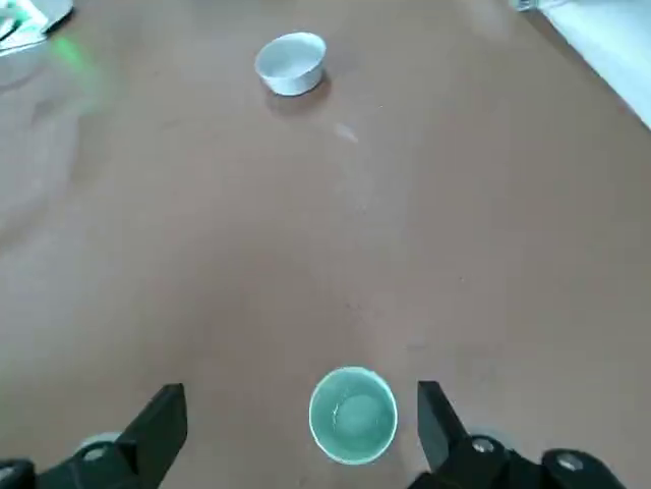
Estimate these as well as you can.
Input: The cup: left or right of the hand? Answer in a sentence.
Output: The lateral correction needed for the cup is to the right.
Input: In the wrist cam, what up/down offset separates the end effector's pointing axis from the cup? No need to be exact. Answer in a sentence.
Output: The up/down move of the end effector in its own frame that lines it up with the cup is 14 centimeters down.
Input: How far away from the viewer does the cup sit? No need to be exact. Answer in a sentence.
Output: From the viewpoint of this photo, the cup is 39 centimeters away.
